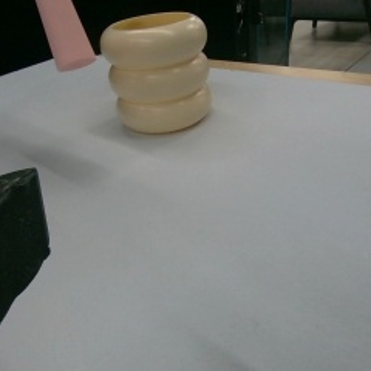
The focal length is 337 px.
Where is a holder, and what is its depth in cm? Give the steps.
Location: (160, 73)
Opposite edges: (108, 79), (208, 67)
Span in pixels = √((208 - 108)² + (79 - 67)²) = 101 px
Real span ≈ 9.8 cm
Distance = focal length × real span / span in pixels = 337 × 9.8 / 101 = 32.7 cm
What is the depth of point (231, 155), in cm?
29.3
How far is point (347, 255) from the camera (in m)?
0.187
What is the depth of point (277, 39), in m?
1.887
